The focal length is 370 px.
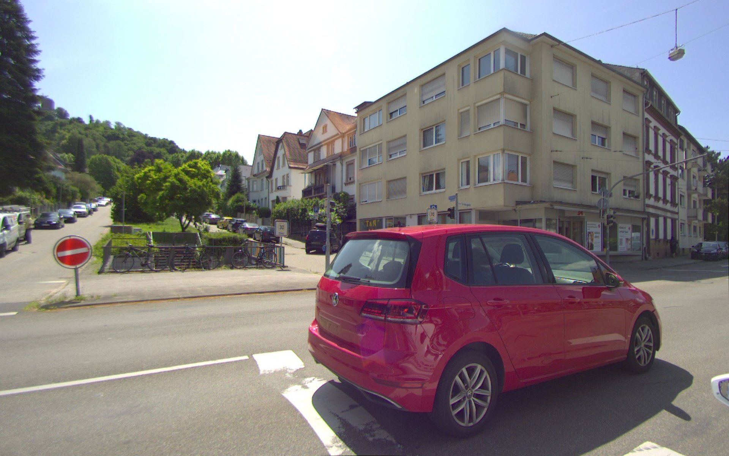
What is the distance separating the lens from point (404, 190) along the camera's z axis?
27115 millimetres

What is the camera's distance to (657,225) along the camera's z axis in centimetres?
3193

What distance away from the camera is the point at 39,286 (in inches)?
394

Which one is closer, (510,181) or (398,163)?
(510,181)

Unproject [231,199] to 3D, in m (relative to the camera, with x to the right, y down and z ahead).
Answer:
(-21.49, -4.73, 59.18)

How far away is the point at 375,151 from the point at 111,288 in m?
24.0

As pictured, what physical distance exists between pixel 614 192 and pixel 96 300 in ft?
95.2

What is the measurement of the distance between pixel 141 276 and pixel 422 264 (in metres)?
11.4

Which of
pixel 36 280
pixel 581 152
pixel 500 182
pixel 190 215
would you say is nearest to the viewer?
pixel 36 280

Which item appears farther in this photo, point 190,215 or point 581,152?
point 190,215

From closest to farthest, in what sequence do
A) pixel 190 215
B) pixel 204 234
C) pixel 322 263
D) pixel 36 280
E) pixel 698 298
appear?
pixel 322 263 → pixel 698 298 → pixel 36 280 → pixel 204 234 → pixel 190 215

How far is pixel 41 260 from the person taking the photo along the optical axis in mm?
16390

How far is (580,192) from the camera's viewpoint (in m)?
23.2

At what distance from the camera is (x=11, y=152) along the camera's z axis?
36.0 metres

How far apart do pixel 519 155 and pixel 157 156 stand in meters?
28.3

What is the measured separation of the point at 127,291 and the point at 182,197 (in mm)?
22556

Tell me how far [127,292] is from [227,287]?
2116mm

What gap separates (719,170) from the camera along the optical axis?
52145 mm

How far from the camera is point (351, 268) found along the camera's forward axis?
2568 mm

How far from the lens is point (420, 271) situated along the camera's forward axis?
267cm

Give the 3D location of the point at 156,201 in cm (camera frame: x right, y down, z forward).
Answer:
(-1634, -217, 2892)

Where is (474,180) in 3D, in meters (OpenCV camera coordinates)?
(6.26, -2.83, 21.79)

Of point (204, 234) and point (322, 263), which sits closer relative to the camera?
point (322, 263)
